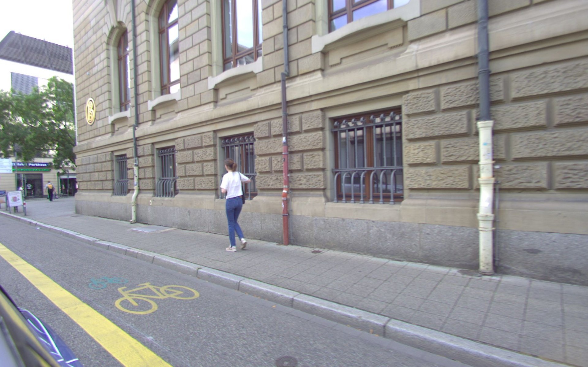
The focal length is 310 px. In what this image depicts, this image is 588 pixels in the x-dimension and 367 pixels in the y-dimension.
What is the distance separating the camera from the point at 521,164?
157 inches

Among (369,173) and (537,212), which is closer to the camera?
(537,212)

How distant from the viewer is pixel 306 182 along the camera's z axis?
624 cm

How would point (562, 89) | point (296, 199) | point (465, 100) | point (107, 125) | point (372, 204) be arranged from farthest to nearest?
point (107, 125)
point (296, 199)
point (372, 204)
point (465, 100)
point (562, 89)

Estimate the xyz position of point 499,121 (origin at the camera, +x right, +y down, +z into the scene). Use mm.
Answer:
(2830, -801, 4121)

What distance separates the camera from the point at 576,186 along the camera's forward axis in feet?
12.2

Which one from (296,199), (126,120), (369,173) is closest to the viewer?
(369,173)

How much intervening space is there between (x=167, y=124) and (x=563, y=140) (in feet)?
30.2

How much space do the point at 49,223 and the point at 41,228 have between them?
63 centimetres

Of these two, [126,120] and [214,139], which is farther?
[126,120]

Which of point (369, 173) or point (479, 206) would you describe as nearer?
point (479, 206)

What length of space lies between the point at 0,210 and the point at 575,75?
28989 mm

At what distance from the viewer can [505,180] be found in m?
4.07

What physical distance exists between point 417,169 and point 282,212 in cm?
292

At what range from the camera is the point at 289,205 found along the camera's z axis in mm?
6360

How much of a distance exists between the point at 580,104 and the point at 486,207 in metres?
1.55

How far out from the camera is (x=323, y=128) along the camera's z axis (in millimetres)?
5994

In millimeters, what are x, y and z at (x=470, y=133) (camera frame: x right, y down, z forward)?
(2602, -691, 4398)

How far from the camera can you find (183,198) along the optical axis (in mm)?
9025

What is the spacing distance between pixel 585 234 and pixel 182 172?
874 centimetres

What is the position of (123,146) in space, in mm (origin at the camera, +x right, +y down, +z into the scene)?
(-6373, -1359, 11766)

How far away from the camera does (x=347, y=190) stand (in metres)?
5.70

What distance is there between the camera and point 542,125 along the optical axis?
392 centimetres
